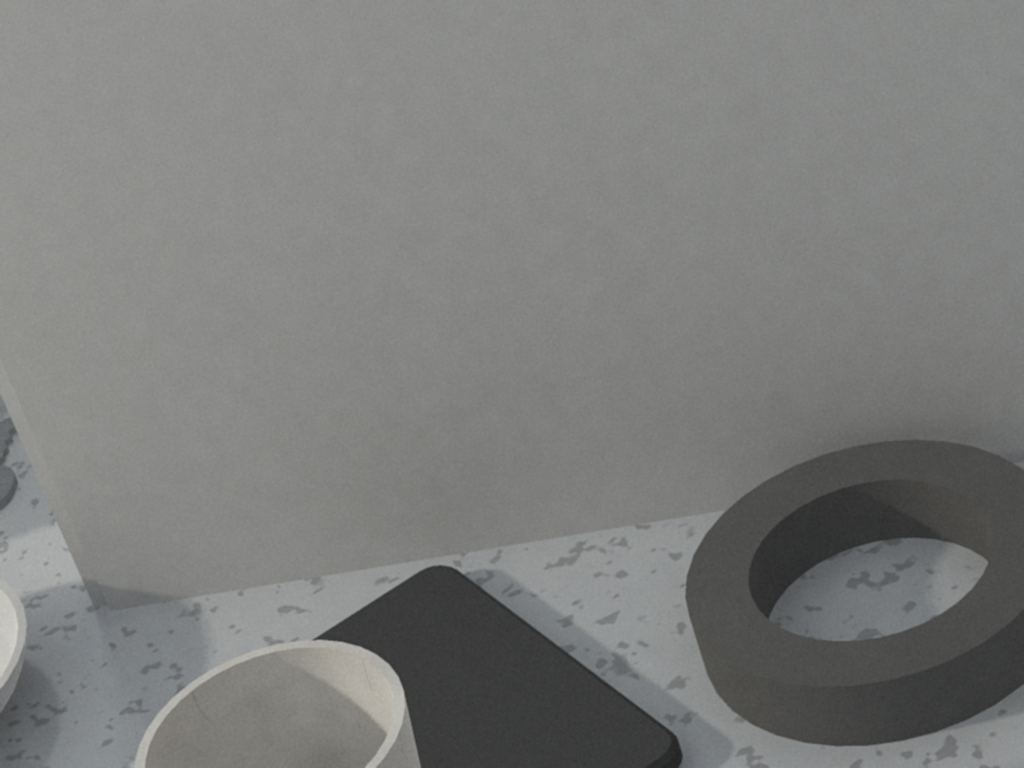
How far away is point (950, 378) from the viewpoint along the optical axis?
1083mm

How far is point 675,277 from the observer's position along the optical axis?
1068 mm

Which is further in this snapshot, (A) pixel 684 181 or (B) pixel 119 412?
(B) pixel 119 412

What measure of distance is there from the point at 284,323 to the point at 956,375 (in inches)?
8.45

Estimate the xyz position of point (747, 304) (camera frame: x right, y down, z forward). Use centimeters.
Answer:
(7.4, -2.5, 107.2)

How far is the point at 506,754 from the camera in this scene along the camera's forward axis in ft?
3.41

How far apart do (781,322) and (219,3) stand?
0.669ft

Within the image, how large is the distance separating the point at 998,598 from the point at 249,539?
26.8cm

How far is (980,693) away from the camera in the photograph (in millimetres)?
1006

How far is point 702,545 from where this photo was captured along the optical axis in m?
1.07

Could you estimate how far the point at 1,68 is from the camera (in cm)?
104.1

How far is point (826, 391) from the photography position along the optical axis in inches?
42.89

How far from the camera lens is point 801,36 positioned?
101.3cm

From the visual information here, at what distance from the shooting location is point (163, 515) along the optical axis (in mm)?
1141

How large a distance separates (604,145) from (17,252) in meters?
0.19

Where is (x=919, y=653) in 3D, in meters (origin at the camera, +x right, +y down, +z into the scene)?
(0.120, 0.079, 1.001)

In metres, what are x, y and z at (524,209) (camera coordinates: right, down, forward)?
(0.004, -0.054, 1.057)

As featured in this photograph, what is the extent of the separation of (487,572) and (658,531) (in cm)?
5.8

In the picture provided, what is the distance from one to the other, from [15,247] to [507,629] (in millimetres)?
198
